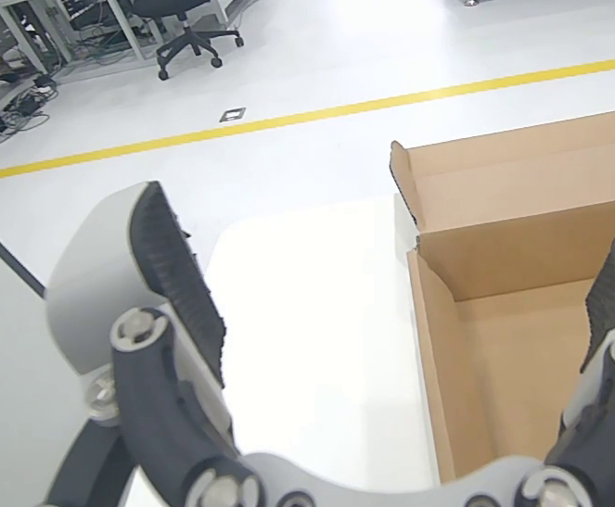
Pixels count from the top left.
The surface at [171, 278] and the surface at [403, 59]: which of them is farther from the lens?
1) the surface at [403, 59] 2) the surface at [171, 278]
1)
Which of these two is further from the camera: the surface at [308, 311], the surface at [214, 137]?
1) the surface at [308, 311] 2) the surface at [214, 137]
2)
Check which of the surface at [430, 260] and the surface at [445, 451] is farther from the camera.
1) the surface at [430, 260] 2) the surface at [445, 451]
1)
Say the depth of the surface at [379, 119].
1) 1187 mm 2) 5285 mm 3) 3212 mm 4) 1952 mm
4)
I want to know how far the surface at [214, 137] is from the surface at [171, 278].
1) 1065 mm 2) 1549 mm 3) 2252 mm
3)
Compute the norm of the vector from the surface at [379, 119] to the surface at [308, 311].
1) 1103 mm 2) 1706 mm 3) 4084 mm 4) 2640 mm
2)
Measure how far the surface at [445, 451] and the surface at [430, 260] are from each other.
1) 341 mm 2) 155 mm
2)
